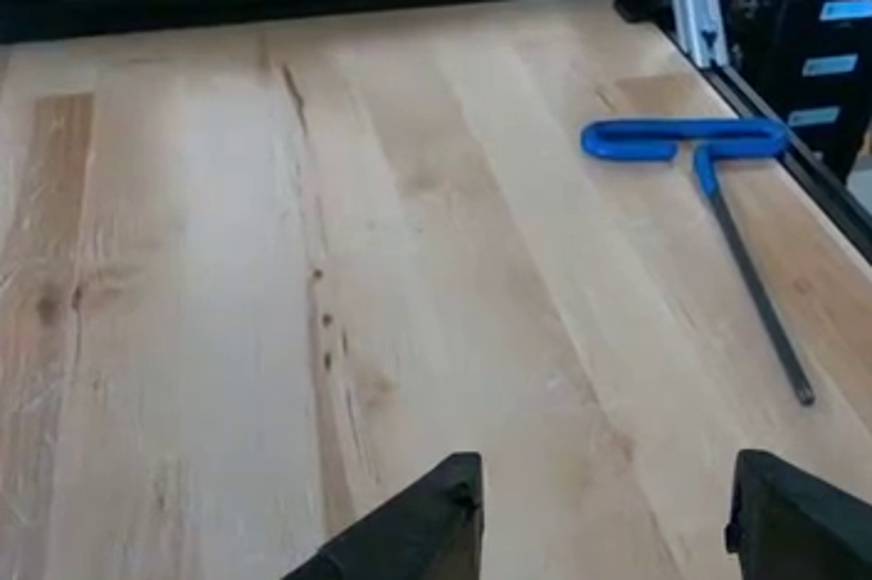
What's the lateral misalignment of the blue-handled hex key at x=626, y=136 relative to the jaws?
28 mm right
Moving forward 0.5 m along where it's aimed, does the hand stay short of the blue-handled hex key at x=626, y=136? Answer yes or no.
No
